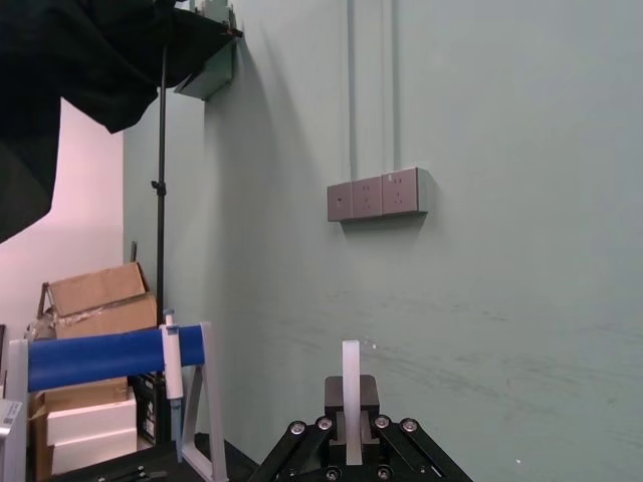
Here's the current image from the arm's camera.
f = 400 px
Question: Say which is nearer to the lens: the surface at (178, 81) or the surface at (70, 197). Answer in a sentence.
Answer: The surface at (178, 81) is closer.

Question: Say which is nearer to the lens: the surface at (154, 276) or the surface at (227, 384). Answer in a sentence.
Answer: The surface at (227, 384) is closer.

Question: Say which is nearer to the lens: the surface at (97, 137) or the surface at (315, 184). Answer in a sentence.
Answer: The surface at (315, 184) is closer.

